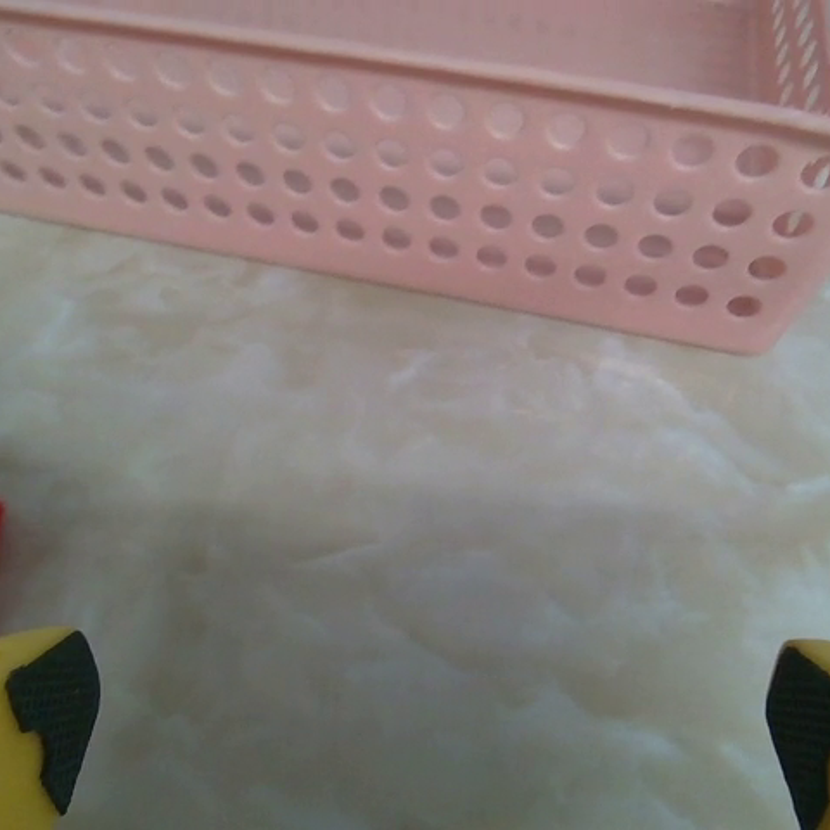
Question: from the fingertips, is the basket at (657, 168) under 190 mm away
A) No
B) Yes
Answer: B)

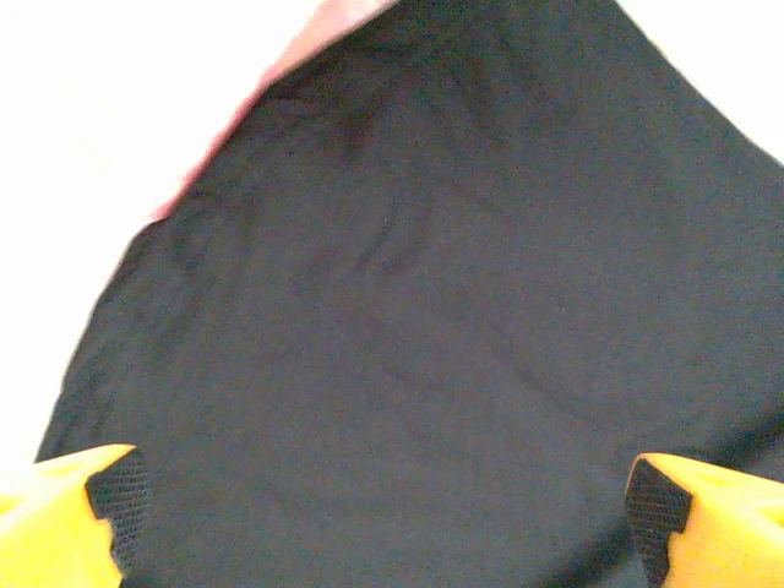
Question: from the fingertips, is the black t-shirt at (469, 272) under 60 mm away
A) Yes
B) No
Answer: B)

